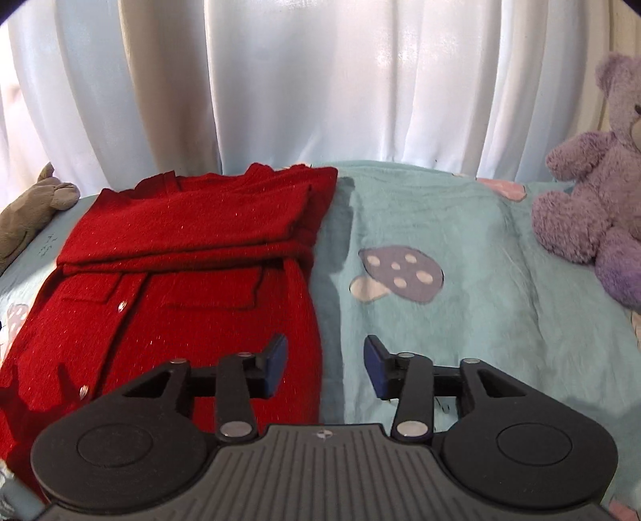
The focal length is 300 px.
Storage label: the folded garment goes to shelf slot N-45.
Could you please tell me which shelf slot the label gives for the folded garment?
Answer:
Shelf slot N-45
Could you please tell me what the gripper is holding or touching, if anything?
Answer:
The gripper does not appear to be holding anything, as its jaws are open and empty.
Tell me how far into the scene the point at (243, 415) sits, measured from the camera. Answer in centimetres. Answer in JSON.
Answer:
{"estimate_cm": 6.1}
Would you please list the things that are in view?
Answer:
In view are a red knitted garment, a purplish teddy bear, part of a beige plush toy, a light blue-green patterned bed cover, a pale curtain and the black gripper.
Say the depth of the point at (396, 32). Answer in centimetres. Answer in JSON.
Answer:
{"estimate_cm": 34.2}
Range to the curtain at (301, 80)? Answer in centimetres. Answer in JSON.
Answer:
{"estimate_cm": 42.1}
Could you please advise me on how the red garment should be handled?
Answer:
Please grip the red garment gently by a thick fold and lift it slowly so the knit does not snag or stretch.
